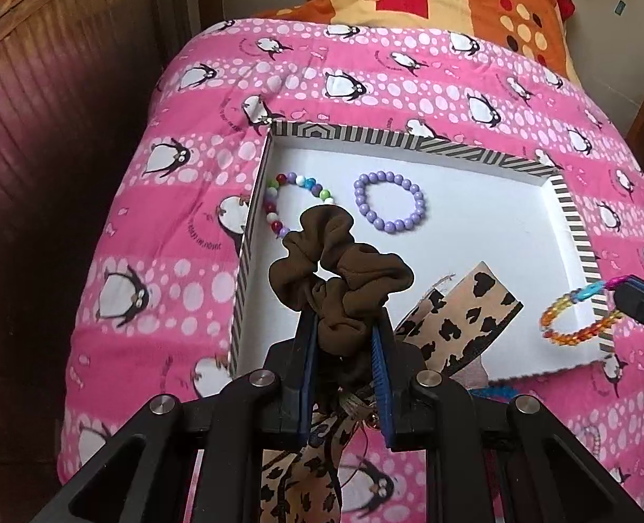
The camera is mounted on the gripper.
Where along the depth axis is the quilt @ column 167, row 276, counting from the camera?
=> 23.8 centimeters
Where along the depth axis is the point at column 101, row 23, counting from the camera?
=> 28.2 centimeters
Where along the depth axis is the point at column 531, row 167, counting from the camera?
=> 30.3 centimeters
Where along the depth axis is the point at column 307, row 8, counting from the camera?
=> 46.8 centimeters
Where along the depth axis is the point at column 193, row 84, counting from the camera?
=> 32.8 centimeters
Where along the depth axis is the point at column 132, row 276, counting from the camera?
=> 23.6 centimeters
